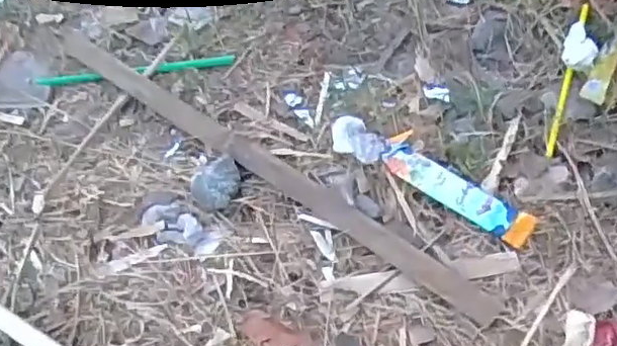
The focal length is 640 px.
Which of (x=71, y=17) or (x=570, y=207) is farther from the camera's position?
(x=71, y=17)

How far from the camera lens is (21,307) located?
541 mm

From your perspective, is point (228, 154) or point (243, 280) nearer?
point (243, 280)

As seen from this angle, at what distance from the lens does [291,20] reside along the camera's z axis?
709 mm

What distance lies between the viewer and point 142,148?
2.099 ft

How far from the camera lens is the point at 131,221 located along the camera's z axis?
584mm

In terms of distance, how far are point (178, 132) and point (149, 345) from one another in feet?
0.721

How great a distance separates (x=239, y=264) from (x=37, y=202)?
0.209 meters

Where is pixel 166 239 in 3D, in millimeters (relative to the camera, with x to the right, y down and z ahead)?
(-127, 59, 572)

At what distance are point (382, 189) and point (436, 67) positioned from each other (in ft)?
0.536

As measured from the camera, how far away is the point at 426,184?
1.890ft

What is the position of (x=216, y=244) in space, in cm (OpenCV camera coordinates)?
(-8.1, 6.3, 56.8)

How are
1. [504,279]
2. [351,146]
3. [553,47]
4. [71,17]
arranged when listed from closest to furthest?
[504,279] → [351,146] → [553,47] → [71,17]

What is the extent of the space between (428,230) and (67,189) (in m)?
0.338

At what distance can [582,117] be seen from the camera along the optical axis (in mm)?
612

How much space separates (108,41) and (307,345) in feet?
1.344

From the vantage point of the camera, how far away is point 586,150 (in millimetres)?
583

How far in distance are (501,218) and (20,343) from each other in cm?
41.4

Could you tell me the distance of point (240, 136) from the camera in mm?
618

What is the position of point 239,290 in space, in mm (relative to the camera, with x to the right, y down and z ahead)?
(-58, 99, 535)

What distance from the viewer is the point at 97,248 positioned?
22.48 inches

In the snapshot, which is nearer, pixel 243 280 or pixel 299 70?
pixel 243 280

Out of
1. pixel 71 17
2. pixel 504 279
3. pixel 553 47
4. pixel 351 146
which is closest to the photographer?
pixel 504 279
